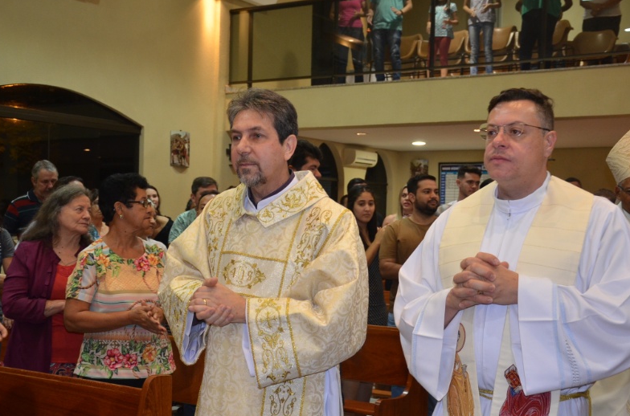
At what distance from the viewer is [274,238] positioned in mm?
2442

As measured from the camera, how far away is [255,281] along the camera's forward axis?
2.42 metres

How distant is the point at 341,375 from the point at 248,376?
5.71 ft

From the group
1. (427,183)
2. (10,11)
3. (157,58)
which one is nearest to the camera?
(427,183)

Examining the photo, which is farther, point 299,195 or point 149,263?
point 149,263

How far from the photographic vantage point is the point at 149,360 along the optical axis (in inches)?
128

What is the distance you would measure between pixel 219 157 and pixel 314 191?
8154mm

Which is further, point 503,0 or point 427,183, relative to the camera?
point 503,0

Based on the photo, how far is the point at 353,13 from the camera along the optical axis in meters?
9.58

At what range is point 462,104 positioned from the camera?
8661 mm

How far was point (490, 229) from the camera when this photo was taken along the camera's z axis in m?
2.51

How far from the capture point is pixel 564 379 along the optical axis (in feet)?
7.09

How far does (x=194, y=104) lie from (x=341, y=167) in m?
2.90

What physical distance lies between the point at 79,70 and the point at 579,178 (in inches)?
306

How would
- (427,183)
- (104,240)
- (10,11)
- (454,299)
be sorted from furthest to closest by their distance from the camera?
(10,11)
(427,183)
(104,240)
(454,299)

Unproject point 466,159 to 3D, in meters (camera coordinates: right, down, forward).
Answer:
(2.70, -0.87, 13.49)

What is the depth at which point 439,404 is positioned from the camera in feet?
8.13

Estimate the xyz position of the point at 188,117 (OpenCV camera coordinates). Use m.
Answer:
(-1.68, -1.20, 10.11)

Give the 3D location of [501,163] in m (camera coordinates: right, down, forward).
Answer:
(0.59, -0.14, 2.38)

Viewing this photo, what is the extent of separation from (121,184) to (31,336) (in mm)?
876

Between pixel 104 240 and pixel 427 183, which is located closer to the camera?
pixel 104 240

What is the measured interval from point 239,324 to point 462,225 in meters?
0.82

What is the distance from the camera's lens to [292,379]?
231 centimetres
